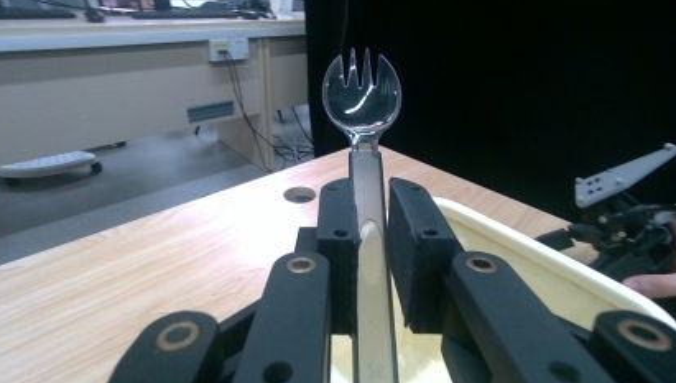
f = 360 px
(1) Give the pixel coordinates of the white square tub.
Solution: <561, 272>
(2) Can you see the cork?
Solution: no
